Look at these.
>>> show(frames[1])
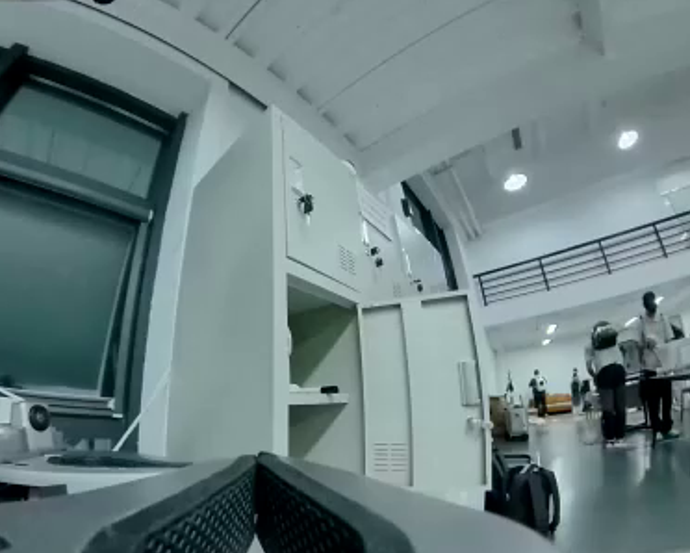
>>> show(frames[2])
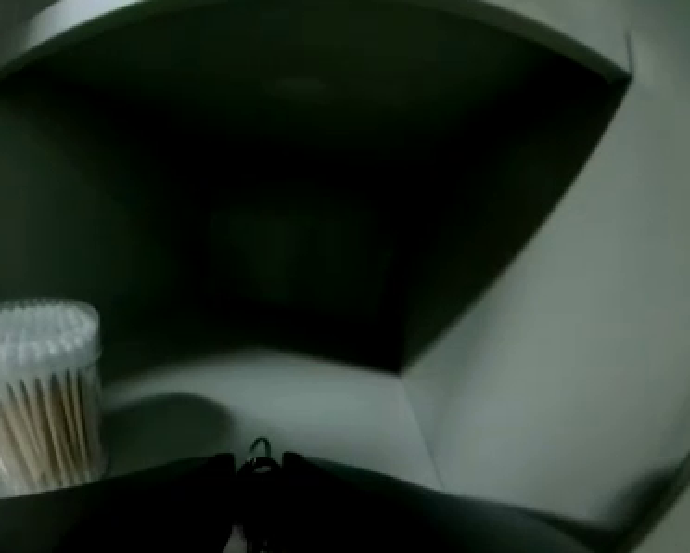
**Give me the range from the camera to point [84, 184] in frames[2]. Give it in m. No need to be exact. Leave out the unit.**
0.16

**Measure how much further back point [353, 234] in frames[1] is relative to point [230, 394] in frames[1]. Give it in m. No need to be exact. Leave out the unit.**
0.35

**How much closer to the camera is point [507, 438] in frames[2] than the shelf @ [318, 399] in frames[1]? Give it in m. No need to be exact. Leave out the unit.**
0.43

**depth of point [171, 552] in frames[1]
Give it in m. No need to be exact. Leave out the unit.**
0.04

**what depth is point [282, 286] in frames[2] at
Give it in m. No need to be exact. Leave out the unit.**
0.43

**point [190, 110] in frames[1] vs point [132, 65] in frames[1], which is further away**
point [190, 110] in frames[1]

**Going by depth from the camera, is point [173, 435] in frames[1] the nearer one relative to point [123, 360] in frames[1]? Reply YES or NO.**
YES

